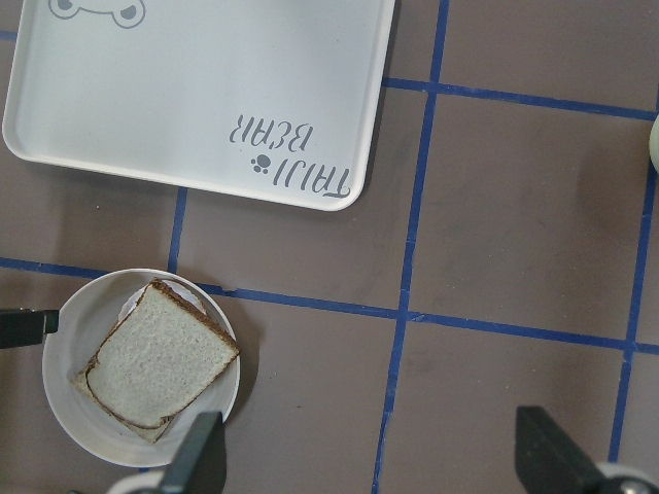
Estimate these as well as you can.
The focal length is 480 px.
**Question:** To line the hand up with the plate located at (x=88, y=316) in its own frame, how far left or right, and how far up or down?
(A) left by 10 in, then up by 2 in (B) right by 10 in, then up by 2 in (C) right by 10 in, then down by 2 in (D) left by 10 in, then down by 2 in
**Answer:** D

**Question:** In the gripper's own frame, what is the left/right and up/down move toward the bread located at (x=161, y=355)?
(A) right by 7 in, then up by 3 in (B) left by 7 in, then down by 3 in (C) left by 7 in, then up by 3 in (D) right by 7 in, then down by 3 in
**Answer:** B

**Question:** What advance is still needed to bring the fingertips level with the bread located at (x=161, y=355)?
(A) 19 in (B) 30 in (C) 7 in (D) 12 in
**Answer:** D

